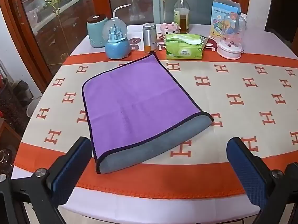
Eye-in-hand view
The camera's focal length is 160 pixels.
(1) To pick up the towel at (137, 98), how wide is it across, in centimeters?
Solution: Around 29.1 cm, I'd say.
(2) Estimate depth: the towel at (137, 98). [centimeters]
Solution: About 45.9 cm.
